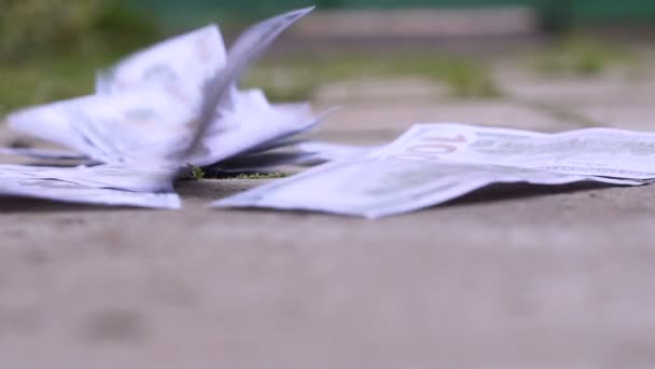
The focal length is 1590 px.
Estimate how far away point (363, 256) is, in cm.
44.5
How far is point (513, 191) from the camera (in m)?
0.504
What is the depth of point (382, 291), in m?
0.425
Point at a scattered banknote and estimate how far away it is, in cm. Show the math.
Position in the image: (455, 169)
Edges: (212, 205), (652, 144)
Size in pixels = √((652 − 212)² + (205 − 144)²) = 444 px
Actual size ≈ 14.5 cm
Distance from the camera = focal length × actual size ÷ size in pixels = 1590 × 14.5 ÷ 444 = 51.9 cm
